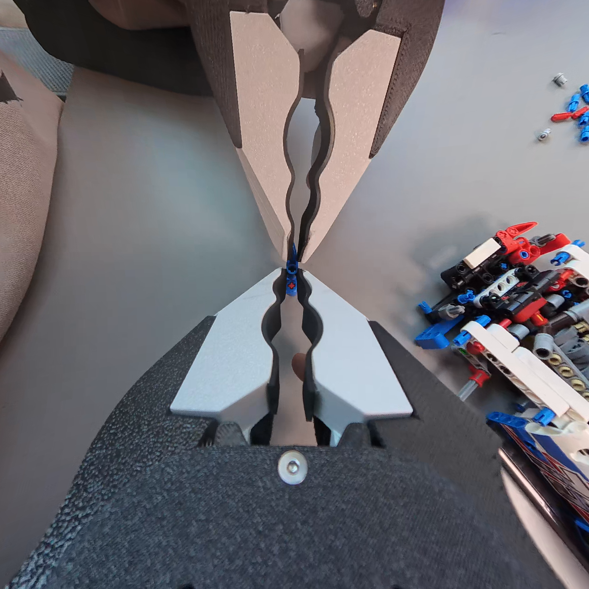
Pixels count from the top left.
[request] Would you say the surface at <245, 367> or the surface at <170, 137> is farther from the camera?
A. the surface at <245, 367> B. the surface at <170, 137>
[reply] B.
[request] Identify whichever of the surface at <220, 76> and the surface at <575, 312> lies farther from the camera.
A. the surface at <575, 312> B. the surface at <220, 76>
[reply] A.
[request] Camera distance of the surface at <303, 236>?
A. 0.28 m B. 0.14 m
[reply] B.
